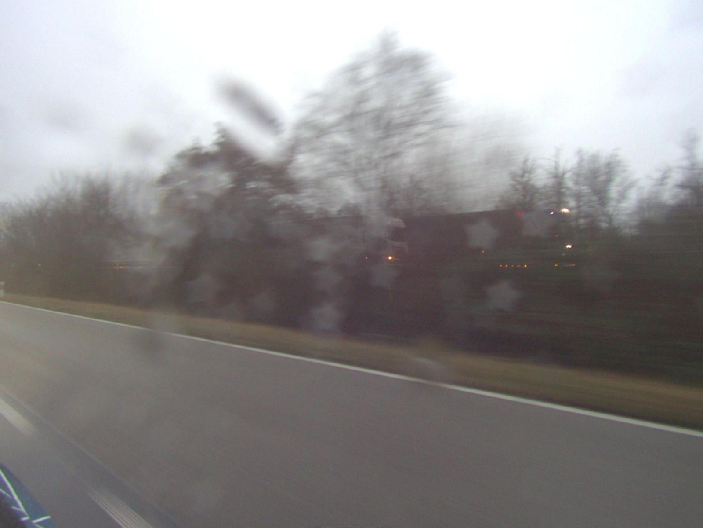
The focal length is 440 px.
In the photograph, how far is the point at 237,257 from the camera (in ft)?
57.8

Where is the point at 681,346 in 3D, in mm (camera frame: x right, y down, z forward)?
(5410, 1318, 7166)

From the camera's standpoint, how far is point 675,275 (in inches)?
282

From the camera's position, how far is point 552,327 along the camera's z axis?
334 inches

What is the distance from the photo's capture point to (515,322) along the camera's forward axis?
9.29 meters

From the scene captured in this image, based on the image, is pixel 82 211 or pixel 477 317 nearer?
pixel 477 317

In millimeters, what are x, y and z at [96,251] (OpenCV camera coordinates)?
(-16937, -801, 29223)

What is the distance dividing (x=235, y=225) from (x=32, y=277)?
25.5m

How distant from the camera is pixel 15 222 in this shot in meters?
43.8

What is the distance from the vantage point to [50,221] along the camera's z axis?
33.8 metres

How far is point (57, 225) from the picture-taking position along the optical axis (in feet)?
110

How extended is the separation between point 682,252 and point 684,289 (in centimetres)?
74

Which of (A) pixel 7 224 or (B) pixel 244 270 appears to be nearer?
(B) pixel 244 270

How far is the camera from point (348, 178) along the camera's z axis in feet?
60.0

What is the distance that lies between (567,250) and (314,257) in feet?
27.5

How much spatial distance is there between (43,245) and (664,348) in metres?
41.8

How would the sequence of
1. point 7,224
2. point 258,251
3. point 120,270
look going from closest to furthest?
point 258,251 < point 120,270 < point 7,224

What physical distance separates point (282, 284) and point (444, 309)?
20.2 feet

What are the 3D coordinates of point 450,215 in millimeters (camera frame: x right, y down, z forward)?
(2922, -1383, 12887)

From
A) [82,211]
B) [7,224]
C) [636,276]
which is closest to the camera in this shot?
[636,276]

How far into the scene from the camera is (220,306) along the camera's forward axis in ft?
56.2

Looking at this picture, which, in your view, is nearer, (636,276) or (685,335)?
(685,335)

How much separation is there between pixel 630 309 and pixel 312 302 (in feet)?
27.9
